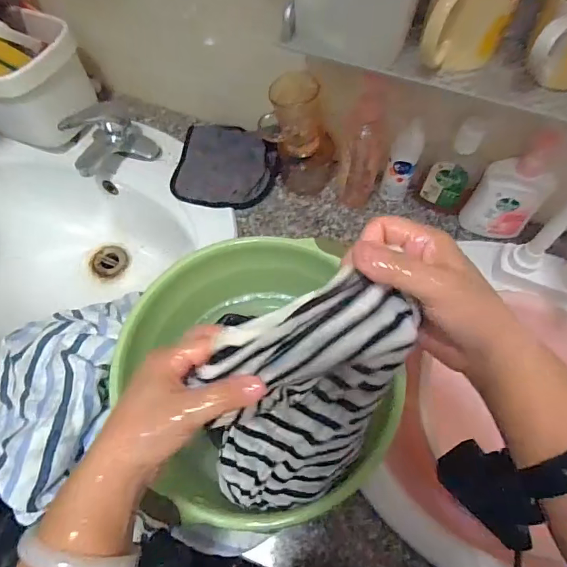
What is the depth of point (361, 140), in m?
0.607
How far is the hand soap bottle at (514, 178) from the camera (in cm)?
59.9
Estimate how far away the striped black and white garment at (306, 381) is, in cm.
33.9
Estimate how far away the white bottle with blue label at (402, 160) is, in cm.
66.0
